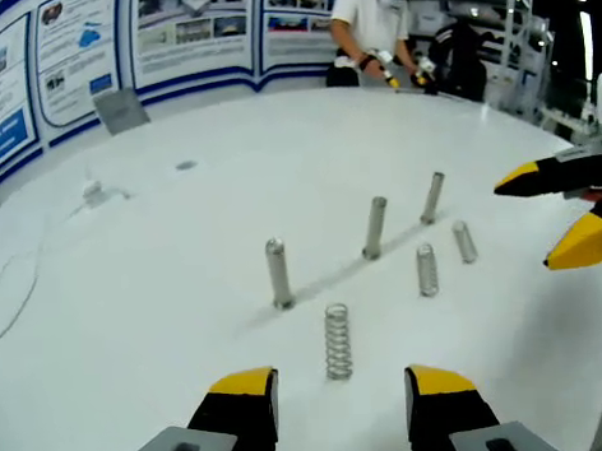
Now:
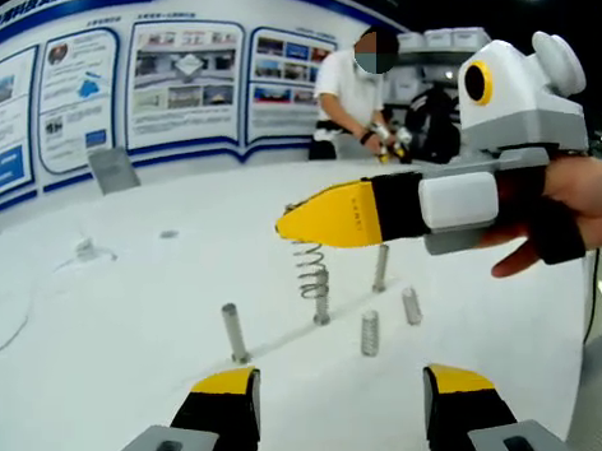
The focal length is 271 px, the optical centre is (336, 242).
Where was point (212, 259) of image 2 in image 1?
[239, 188]
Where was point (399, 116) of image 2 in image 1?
[423, 47]
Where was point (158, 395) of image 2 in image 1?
[191, 355]
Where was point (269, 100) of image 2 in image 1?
[285, 28]
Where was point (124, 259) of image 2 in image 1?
[139, 197]
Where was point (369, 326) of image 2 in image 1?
[425, 263]
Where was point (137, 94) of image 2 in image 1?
[142, 35]
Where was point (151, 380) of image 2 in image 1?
[180, 337]
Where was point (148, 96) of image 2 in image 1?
[154, 34]
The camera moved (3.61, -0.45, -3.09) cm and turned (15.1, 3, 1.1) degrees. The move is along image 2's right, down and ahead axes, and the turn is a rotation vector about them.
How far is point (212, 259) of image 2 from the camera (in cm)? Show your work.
Same point in image 1: (239, 188)
Lens distortion: too large to triangulate
Depth ≈ 36.8 cm
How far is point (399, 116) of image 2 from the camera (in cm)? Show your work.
Same point in image 1: (423, 47)
Lens distortion: too large to triangulate
Depth ≈ 250.0 cm
